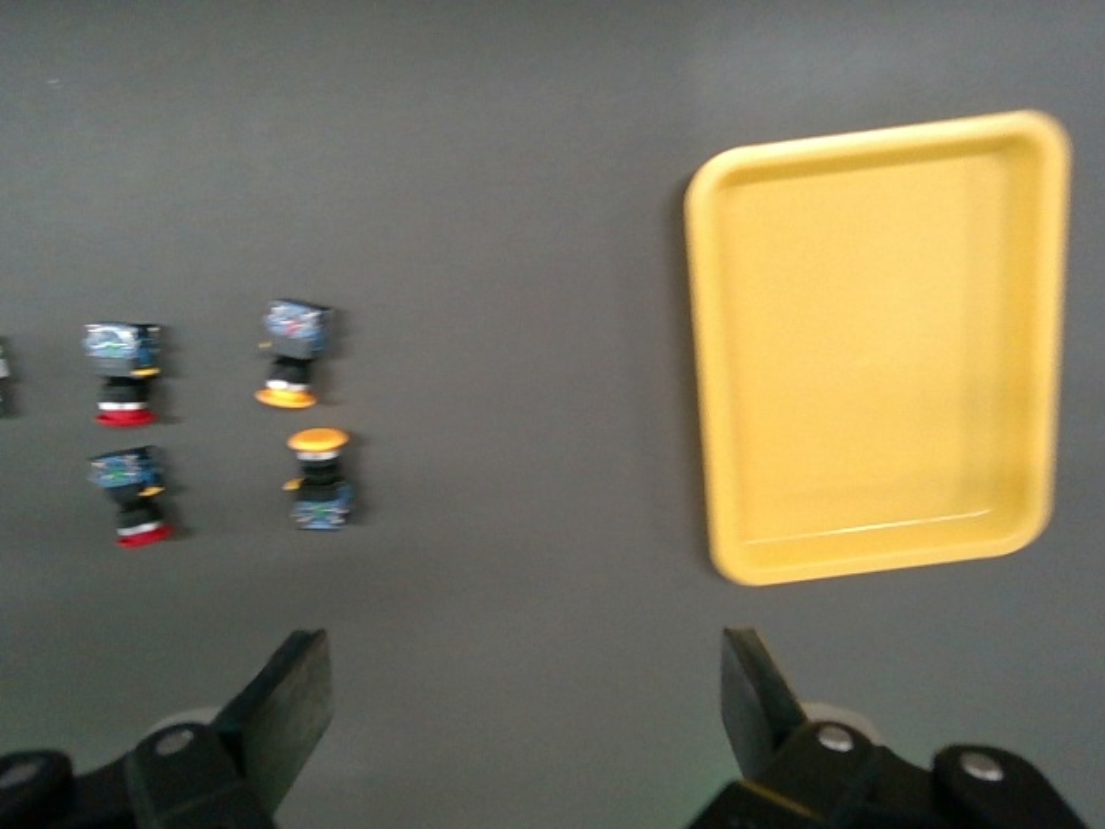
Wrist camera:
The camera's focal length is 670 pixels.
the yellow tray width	26.7 centimetres
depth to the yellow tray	50.0 centimetres
